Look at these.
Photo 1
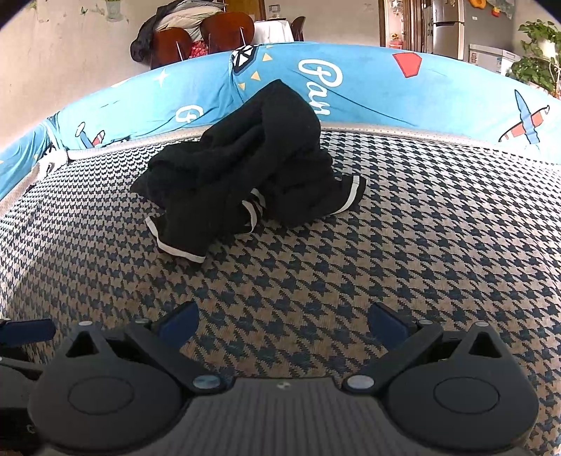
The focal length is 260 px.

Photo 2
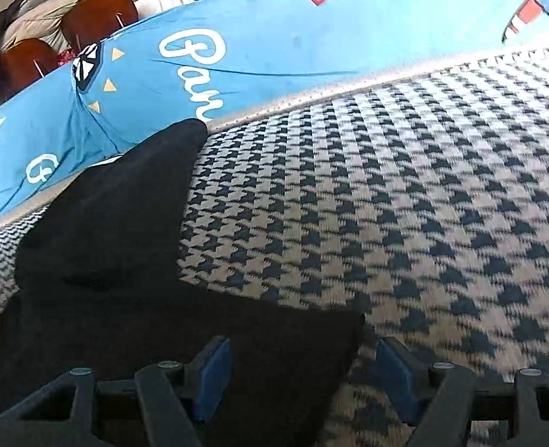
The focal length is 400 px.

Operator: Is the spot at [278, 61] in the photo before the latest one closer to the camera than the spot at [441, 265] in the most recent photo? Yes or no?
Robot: no
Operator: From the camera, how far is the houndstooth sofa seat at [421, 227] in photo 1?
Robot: approximately 0.253m
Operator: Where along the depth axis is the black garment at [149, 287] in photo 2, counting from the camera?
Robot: approximately 0.258m
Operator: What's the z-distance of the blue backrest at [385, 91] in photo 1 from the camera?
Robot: approximately 0.403m
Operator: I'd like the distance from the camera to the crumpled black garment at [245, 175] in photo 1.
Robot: approximately 0.235m
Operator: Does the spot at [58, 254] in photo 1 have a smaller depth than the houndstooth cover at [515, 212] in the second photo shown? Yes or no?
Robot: no
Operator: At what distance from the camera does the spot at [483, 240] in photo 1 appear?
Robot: approximately 0.226m
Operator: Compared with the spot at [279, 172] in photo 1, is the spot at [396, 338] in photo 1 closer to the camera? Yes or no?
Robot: yes
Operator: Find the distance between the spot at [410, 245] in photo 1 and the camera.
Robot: approximately 0.237m
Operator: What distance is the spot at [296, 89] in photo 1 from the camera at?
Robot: approximately 0.440m
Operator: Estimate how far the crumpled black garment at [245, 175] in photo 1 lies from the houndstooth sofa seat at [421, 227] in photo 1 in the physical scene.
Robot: approximately 0.189m
